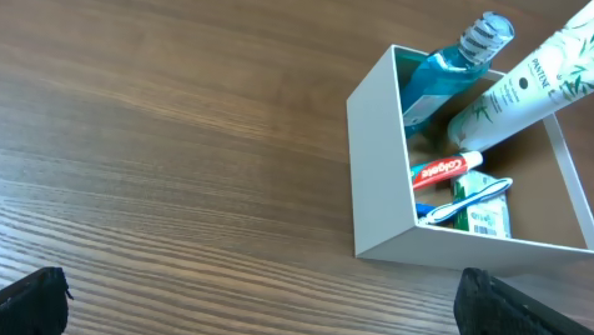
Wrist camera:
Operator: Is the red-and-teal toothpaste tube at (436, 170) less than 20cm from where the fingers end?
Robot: No.
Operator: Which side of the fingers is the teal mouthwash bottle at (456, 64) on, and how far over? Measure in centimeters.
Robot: Should be 16.8cm to the right.
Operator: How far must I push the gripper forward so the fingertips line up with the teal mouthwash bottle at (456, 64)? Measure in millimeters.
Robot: About 276mm, forward only.
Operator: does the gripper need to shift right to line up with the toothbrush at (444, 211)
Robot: Yes.
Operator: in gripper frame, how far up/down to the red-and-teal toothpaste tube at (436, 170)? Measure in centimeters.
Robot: It's 14.0cm down in the gripper's frame.
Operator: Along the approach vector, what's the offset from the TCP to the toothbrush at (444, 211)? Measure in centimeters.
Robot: 26.8cm.
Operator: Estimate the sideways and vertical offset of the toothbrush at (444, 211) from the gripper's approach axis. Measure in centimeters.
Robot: It's 18.4cm to the right and 16.9cm down in the gripper's frame.
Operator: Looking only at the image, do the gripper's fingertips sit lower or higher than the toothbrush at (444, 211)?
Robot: The gripper's fingertips are lower in the image.
